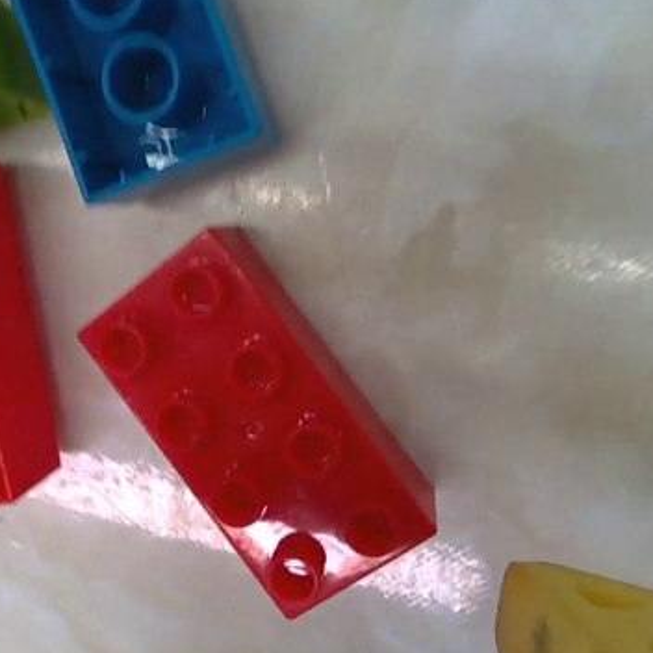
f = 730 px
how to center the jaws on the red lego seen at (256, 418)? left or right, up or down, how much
Jog 0.003 m right and 0.004 m up.

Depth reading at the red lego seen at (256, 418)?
The depth is 0.124 m.

